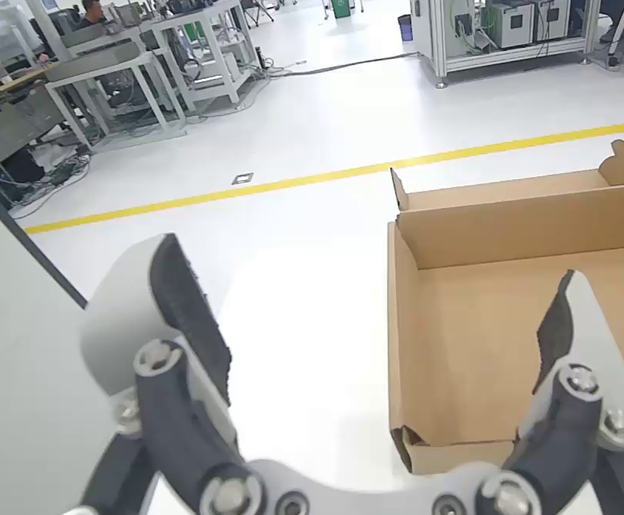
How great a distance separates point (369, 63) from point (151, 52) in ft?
6.59

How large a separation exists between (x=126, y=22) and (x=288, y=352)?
4.53 meters

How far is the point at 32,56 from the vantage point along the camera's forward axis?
3.63 metres

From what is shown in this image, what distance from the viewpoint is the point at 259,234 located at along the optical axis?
1.94 m

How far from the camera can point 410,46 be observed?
3.77 metres

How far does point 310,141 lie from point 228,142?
765 millimetres

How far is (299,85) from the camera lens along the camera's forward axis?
12.129 feet

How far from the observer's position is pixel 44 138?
14.352 feet

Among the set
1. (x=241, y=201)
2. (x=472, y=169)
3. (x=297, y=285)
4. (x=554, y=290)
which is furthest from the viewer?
(x=241, y=201)

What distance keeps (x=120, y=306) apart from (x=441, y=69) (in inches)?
127.91

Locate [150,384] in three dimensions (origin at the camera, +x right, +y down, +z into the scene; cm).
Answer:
(-3.3, 2.6, 8.0)

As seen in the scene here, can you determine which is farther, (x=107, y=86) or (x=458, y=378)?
(x=107, y=86)

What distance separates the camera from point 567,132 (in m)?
1.88

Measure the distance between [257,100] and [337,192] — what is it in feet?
6.96

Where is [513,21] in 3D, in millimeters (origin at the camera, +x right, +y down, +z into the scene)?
(1480, -1763, 2473)

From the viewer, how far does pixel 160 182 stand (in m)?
2.78

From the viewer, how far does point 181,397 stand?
79 millimetres

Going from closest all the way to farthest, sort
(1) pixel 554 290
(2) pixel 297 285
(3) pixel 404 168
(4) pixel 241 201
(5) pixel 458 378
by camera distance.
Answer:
(5) pixel 458 378 → (1) pixel 554 290 → (2) pixel 297 285 → (3) pixel 404 168 → (4) pixel 241 201

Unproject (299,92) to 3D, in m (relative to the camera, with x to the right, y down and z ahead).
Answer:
(-0.119, -1.576, 3.543)

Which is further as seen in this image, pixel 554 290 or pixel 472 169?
pixel 472 169

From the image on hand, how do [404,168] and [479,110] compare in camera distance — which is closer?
[404,168]

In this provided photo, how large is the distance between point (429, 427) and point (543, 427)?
0.20m

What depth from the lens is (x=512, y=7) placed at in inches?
95.65
